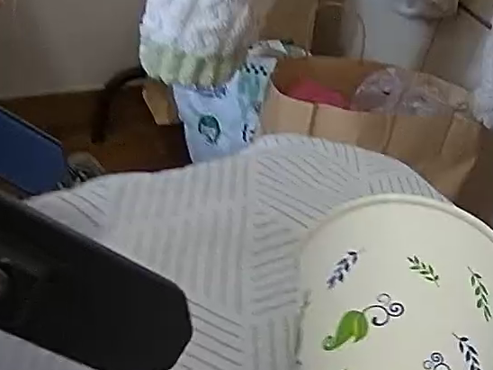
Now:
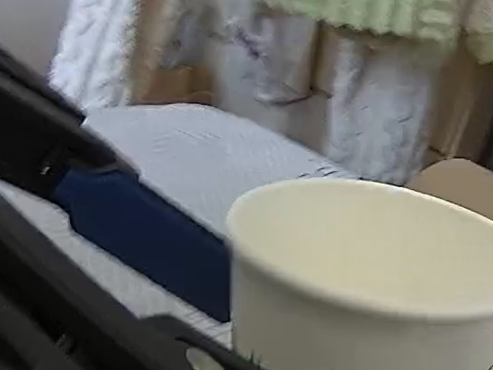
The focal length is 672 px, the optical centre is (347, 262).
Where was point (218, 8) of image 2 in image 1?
out of view
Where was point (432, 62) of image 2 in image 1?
out of view
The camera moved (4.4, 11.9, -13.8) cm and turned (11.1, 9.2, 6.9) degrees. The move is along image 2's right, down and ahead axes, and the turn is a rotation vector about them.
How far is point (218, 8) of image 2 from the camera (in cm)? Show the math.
In image 1: out of view, so can't triangulate
Depth by eye ≈ 131.8 cm
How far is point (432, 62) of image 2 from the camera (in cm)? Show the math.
In image 1: out of view, so can't triangulate
Depth by eye ≈ 85.8 cm
